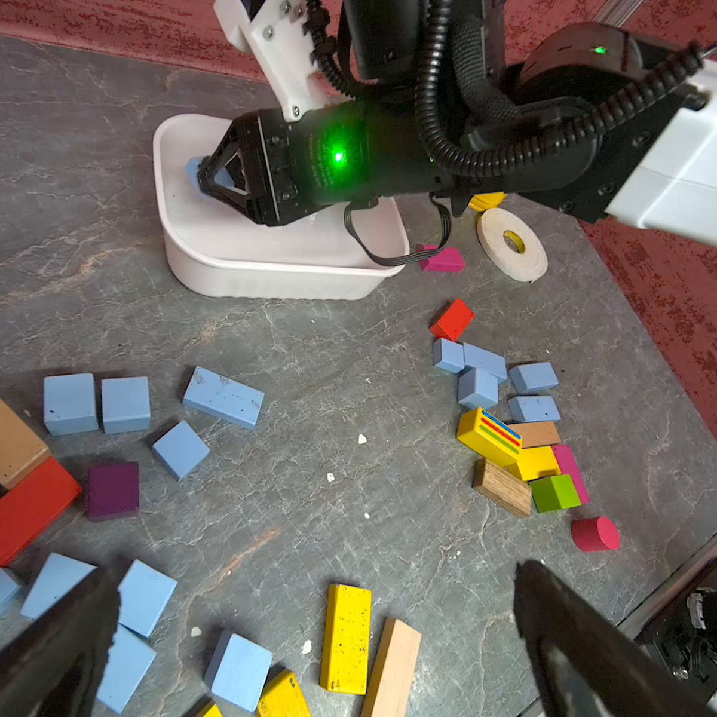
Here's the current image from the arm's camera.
1. Moving left or right — which one takes the gripper away from the blue cube near x=124, y=392?
right
2. As seen in the frame, on which horizontal side of the fingertips is the purple block near x=112, y=489?
left
